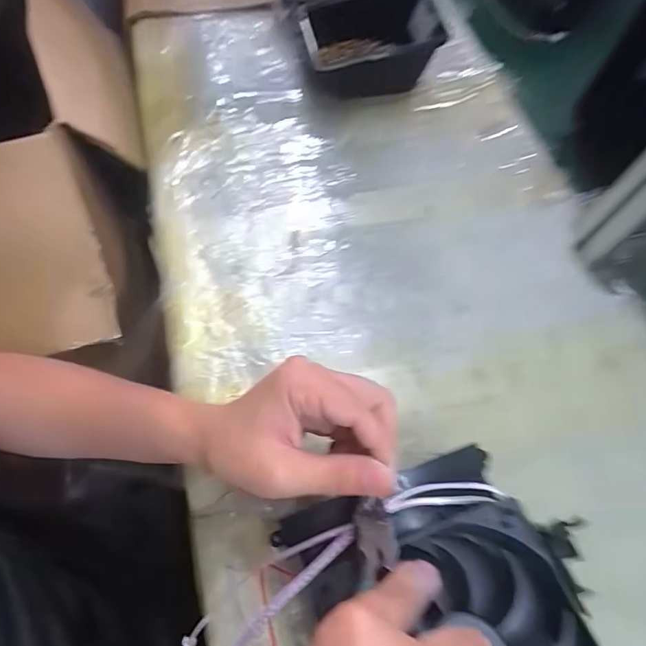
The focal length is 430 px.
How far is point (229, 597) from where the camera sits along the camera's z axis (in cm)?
25.5

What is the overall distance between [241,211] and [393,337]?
0.19 m

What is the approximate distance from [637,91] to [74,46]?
2.194ft

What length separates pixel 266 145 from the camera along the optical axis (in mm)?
479

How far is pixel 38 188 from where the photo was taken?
397 millimetres

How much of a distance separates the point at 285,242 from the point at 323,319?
3.44 inches

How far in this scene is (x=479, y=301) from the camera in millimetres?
410

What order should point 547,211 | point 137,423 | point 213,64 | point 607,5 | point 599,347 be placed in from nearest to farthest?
1. point 137,423
2. point 599,347
3. point 547,211
4. point 213,64
5. point 607,5

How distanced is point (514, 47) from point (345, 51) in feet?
0.69

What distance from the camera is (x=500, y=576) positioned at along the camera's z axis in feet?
0.75

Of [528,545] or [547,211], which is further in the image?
[547,211]

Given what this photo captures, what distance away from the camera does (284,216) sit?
439 mm

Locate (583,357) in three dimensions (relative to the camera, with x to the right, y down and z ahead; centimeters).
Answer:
(21.9, 3.2, 38.7)

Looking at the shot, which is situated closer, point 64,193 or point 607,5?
point 64,193

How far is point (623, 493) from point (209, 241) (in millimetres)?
391

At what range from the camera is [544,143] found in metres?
0.51

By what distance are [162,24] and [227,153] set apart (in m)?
0.23

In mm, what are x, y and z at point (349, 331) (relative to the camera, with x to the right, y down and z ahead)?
(22, 10, 383)

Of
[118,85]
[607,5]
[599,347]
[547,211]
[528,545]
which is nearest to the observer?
[528,545]

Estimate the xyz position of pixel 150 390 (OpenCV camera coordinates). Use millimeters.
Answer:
(-123, 49, 296)

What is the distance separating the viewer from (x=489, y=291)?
41.7 centimetres

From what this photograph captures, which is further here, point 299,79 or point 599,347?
point 299,79

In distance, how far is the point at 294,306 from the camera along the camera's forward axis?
386 millimetres
